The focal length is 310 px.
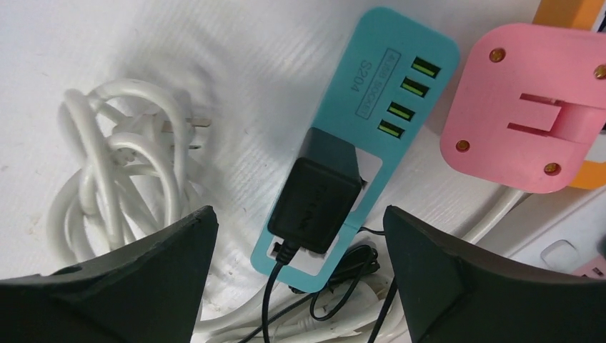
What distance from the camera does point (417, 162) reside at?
0.186 meters

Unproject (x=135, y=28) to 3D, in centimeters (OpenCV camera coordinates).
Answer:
(-9.5, -8.1, 17.4)

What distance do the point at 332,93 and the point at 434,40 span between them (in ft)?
0.163

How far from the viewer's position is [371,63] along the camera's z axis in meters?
0.141

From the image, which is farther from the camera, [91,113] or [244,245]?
[244,245]

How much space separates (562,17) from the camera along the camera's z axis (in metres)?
0.136

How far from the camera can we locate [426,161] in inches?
7.29

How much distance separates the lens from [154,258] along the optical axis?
85 mm

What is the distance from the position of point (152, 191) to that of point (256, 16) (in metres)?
0.128

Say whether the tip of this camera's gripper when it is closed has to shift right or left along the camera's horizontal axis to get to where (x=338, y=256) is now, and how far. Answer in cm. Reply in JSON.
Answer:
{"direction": "right", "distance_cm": 2.2}

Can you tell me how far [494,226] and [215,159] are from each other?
0.179m

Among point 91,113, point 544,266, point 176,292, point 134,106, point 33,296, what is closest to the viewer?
point 33,296

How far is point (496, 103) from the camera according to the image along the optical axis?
0.132m

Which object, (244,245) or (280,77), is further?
(244,245)

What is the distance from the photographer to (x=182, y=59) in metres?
0.178

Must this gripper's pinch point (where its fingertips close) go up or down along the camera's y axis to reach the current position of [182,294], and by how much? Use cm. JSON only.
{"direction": "down", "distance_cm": 2.5}

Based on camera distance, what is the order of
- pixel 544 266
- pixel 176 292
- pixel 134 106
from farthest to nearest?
pixel 134 106, pixel 544 266, pixel 176 292

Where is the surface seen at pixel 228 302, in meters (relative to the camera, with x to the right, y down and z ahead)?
(-0.059, 0.104, 0.243)

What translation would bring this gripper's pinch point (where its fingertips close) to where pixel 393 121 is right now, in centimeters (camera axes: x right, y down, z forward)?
(4.5, -4.2, 0.0)

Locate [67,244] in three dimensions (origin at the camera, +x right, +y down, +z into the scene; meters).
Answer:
(-0.111, 0.035, 0.145)

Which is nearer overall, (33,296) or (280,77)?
(33,296)

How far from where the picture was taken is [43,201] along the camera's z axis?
226 mm

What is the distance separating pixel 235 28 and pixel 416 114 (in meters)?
0.107

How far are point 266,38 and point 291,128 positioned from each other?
0.052m

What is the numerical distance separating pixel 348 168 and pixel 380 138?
0.143ft

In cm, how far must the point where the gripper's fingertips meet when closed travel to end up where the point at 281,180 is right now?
5.4

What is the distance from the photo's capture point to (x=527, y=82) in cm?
12.6
